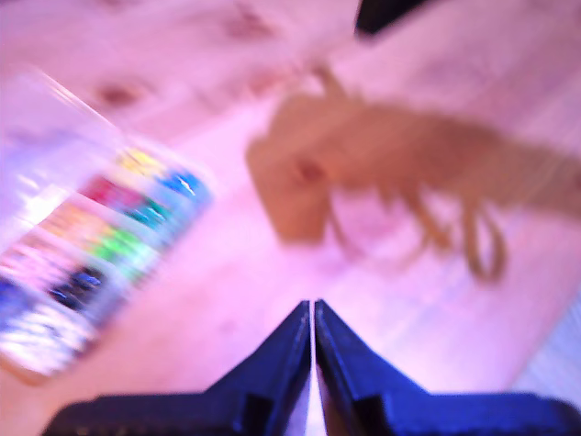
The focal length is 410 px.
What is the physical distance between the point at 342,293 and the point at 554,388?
0.100 meters

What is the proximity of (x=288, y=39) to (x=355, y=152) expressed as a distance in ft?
0.473

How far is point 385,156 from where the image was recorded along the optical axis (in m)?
0.267

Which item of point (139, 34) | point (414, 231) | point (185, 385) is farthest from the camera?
point (139, 34)

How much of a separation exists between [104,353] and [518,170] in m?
0.255

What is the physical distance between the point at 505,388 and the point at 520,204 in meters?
0.114

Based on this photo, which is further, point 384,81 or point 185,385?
point 384,81

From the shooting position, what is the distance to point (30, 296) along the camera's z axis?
0.630ft

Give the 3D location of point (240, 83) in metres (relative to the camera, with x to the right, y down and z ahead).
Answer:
(-0.038, -0.100, 0.312)

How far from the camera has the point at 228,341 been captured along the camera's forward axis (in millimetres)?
190

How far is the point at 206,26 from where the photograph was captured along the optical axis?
363mm

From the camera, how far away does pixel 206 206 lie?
0.238 m

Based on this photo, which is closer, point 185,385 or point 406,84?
point 185,385

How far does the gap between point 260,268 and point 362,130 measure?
0.127 meters

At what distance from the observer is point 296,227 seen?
23.1cm

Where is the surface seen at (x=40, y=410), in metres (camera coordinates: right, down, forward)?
(-0.102, 0.079, 0.171)

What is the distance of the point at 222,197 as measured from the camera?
24.4 centimetres

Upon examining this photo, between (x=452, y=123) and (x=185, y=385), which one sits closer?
(x=185, y=385)

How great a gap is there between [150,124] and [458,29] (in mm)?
277

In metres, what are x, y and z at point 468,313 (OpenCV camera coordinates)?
(0.086, 0.046, 0.200)

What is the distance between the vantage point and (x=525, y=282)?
0.211 meters

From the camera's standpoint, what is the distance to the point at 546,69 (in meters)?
0.332

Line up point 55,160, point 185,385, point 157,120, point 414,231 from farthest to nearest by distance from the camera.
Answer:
point 157,120 → point 55,160 → point 414,231 → point 185,385
